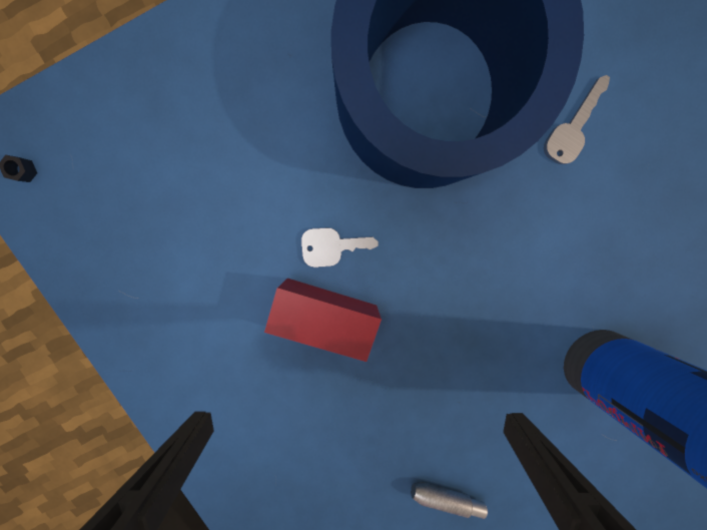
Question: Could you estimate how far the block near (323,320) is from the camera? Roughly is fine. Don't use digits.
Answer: Sixteen centimetres

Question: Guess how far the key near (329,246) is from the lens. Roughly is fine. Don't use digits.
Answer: Eighteen centimetres

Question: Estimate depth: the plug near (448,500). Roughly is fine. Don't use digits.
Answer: Twenty centimetres

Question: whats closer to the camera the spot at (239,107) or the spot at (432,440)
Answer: The spot at (239,107)

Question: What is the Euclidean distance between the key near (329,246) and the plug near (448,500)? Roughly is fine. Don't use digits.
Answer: Nineteen centimetres

